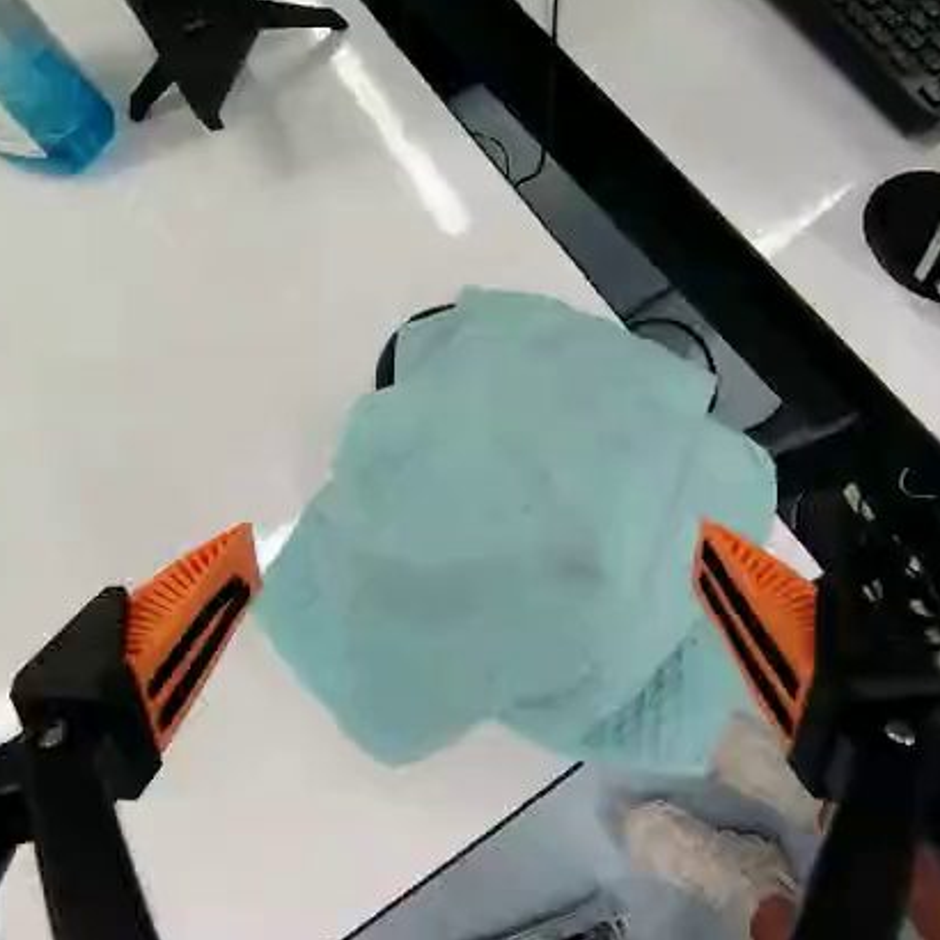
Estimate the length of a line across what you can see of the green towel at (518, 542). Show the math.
Actual size ≈ 19.9 cm
Edges: (496, 722), (550, 299)
Size in the image = sqrt((550 - 496)^2 + (722 - 299)^2) = 426 px
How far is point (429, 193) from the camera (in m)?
0.338
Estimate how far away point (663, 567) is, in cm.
23.2
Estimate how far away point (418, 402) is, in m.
0.248
